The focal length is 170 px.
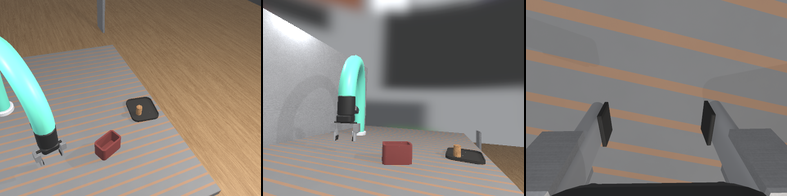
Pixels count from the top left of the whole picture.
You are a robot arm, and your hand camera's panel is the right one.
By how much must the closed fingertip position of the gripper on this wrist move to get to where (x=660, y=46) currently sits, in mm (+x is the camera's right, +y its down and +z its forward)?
(3, -57, 29)

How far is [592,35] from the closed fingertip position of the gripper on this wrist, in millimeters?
88

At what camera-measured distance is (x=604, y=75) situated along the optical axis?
16.1 centimetres

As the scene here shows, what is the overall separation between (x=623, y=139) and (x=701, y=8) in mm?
147

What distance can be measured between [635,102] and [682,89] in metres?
0.048

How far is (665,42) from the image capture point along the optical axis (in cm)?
14.9

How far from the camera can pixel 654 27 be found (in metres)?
0.144

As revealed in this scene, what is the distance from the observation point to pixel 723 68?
6.25 inches

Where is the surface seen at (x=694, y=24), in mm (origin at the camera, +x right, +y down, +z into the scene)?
(31, -60, 143)

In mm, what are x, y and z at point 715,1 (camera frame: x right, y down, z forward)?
(46, -76, 136)

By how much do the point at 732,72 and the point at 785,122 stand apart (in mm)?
85

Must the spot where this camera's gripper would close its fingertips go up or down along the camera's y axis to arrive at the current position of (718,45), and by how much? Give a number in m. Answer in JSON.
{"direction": "up", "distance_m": 0.057}

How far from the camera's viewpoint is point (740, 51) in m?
0.153

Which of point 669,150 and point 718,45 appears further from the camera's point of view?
point 669,150

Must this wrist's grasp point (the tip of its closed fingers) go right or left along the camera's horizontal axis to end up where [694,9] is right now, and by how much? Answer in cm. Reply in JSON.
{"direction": "right", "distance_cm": 3.0}

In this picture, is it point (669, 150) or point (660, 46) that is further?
point (669, 150)

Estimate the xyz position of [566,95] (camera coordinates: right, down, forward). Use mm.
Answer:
(-87, -3, 169)

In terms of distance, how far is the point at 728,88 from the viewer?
0.167 metres

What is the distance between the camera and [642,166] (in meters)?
0.208

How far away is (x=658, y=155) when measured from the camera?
20.2 centimetres

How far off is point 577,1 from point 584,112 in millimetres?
100

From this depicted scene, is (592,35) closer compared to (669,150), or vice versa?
(592,35)

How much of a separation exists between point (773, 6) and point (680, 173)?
0.192 meters

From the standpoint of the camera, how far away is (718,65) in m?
0.158

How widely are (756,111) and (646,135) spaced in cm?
11.6
